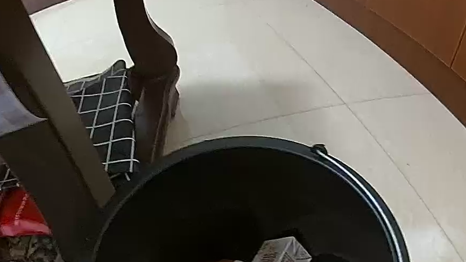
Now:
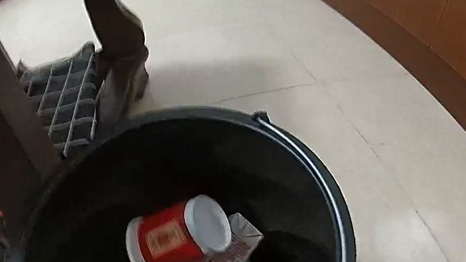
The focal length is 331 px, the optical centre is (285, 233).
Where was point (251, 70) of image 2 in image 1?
[279, 90]
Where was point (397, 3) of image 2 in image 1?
[417, 23]
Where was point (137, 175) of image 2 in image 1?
[193, 200]
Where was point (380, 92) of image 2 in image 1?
[403, 111]
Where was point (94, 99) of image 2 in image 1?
[130, 117]
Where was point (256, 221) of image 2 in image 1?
[306, 244]
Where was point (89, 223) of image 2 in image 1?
[146, 246]
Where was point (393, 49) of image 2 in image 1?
[413, 68]
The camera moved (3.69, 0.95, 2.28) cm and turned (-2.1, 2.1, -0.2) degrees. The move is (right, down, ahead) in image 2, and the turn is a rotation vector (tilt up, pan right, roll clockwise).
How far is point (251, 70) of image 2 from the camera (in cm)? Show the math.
Match in image 1: (279, 90)
Lens distortion: too large to triangulate
Estimated depth ≈ 67.5 cm
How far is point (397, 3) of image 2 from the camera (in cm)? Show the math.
Match in image 1: (417, 23)
Lens distortion: too large to triangulate
Estimated depth ≈ 65.2 cm
